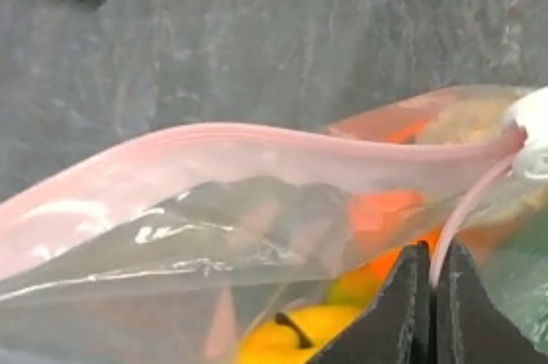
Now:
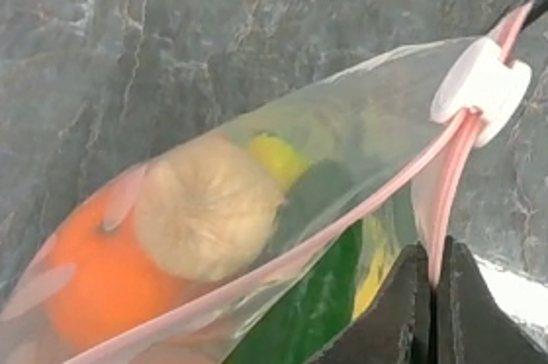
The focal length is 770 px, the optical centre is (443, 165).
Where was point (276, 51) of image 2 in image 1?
out of view
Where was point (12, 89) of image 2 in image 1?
[239, 34]
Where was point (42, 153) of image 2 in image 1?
[268, 86]
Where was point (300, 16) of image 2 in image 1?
out of view
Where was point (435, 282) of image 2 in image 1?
on the gripper
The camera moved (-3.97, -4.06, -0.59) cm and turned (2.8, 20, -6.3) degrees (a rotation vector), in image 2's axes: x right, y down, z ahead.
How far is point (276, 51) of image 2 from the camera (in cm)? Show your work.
Same point in image 1: out of view, so can't triangulate
Depth: about 45.8 cm
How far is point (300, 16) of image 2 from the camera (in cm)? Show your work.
Same point in image 1: out of view, so can't triangulate
Depth: about 46.7 cm
